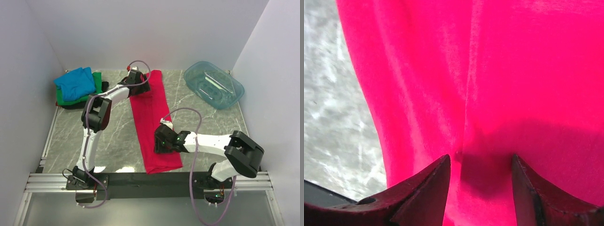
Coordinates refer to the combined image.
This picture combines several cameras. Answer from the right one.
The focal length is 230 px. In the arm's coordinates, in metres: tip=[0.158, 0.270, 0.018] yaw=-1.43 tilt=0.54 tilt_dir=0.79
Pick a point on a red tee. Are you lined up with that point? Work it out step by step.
Red tee: pixel (558, 83)
Going straight down, the gripper lands at: (483, 156)
Offset right in the picture ≈ 0.043 m
Offset up in the picture ≈ 0.052 m
Picture right, in the arm's axes = (cos(yaw), sin(yaw)) = (cos(-1.43), sin(-1.43)) = (0.140, -0.990)
Picture up, in the arm's axes = (-sin(yaw), cos(yaw)) = (0.990, 0.140)
Move = offset right × picture right + offset up × picture up = 0.043 × (0.140, -0.990) + 0.052 × (0.990, 0.140) = (0.057, -0.035) m
New position = tip + move = (0.158, 0.270) + (0.057, -0.035) = (0.215, 0.235) m
Distance to move = √(0.057² + (-0.035)²) = 0.067 m
Lined up (within 0.02 m)? 0.067 ≥ 0.02, so no
